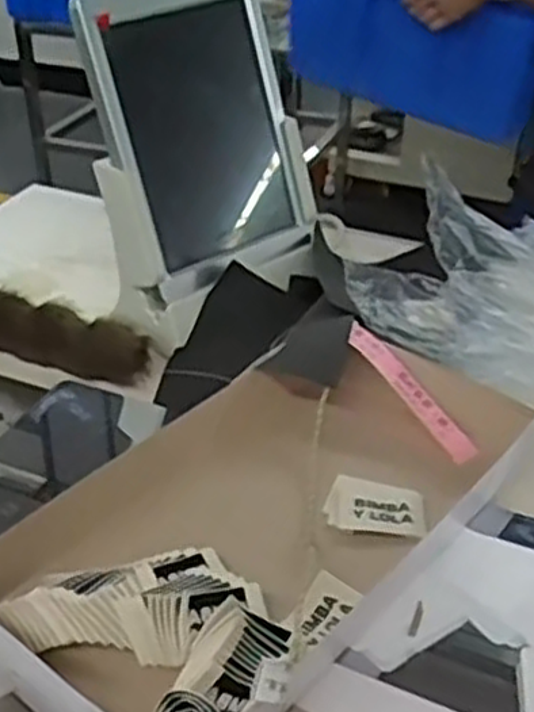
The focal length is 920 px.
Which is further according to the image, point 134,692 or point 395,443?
point 395,443

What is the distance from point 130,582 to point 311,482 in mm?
139

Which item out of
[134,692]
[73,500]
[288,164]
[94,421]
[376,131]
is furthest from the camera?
[376,131]

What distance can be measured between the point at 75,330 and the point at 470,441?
0.903 ft

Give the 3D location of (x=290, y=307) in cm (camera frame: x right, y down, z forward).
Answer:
(1.7, -3.5, 69.4)

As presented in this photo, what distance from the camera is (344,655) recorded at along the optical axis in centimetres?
43.7

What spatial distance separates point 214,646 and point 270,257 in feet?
1.157

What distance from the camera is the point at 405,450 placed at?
0.563 meters

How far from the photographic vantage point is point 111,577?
1.459 ft

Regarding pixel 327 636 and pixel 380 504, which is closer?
pixel 327 636

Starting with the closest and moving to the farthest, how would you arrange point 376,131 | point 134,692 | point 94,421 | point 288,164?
point 134,692, point 94,421, point 288,164, point 376,131

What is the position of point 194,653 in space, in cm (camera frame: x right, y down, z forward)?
(-3.3, 13.7, 41.5)

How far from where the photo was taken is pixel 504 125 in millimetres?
1252

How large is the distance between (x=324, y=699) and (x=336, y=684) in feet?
0.035

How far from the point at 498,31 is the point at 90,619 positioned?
2.933 feet

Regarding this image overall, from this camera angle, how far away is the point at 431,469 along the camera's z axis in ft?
1.816

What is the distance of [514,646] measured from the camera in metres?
0.441

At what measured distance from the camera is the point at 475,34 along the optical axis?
1.120 metres

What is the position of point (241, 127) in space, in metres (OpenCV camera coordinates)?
(-0.018, -0.160, 0.667)

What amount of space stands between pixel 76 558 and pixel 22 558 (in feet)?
0.090

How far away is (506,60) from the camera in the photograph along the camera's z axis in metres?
1.128

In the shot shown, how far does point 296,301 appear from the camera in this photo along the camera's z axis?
697mm

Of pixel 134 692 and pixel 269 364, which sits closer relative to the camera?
pixel 134 692
